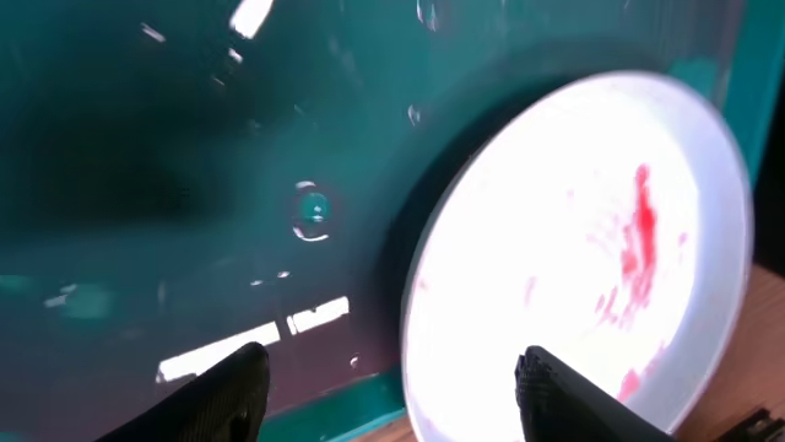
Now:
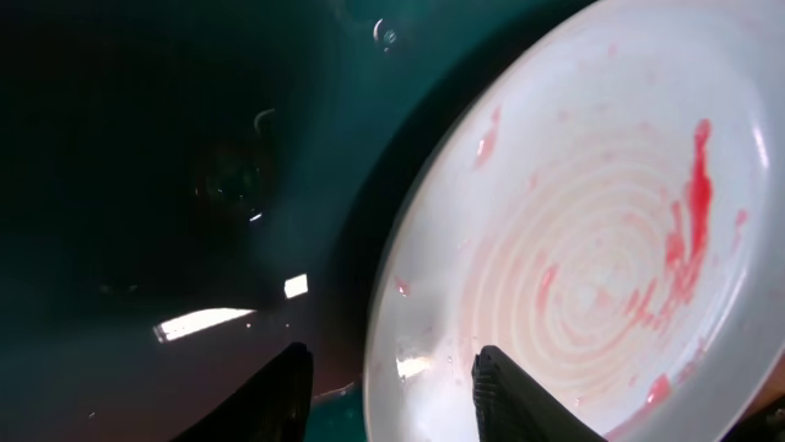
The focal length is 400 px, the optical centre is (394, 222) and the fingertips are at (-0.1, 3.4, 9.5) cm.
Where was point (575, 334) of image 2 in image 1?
[557, 329]
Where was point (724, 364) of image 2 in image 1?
[684, 363]
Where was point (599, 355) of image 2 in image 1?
[577, 347]
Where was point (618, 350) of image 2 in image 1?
[592, 343]
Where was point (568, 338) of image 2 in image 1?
[551, 331]
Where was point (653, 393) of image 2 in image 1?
[625, 385]
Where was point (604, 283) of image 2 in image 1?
[575, 289]
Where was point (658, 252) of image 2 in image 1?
[615, 265]
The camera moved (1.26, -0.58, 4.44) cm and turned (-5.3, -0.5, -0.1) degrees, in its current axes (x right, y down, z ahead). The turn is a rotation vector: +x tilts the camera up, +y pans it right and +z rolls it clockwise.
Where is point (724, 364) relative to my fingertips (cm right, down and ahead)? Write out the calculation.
In image 1: (684, 363)
Lens distortion: small
Without the rotation = (684, 363) rotated by (5.3, 0.5, 0.1) degrees = (681, 324)
Disparity in x = 681 − 724 = -43 px
Pixels from centre = 681 − 394 = 287 px
Depth = (focal length × move right − pixels from centre × move ahead) / disparity = (400 × 1.26 − 287 × 4.44) / (-43) = (504 − 1274.28) / (-43) = -770.28 / (-43) = 17.9 cm
Right of the camera ≈ 15.0 cm
Down from the camera ≈ 6.4 cm
From the fingertips = (right, down, depth) − fingertips = (15.0, 6.4, 17.9) − (-0.1, 3.4, 9.5) = (15.1, 3.0, 8.4) cm
Between the fingers? no
